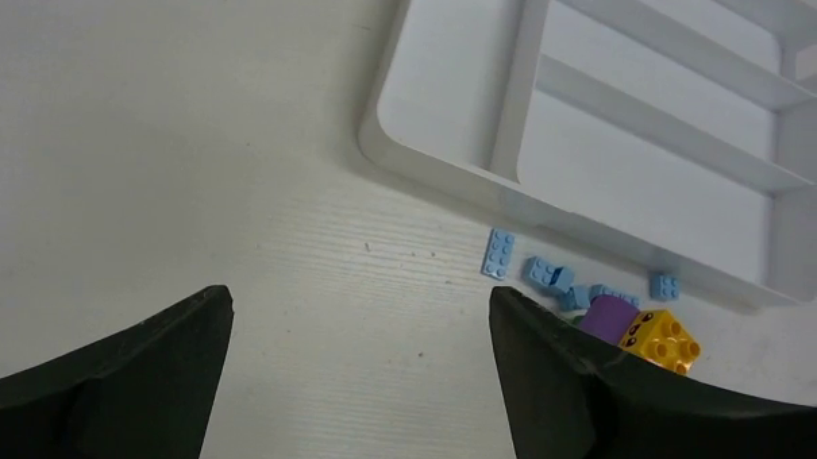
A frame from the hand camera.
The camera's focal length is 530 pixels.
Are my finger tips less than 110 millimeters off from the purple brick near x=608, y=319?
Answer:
No
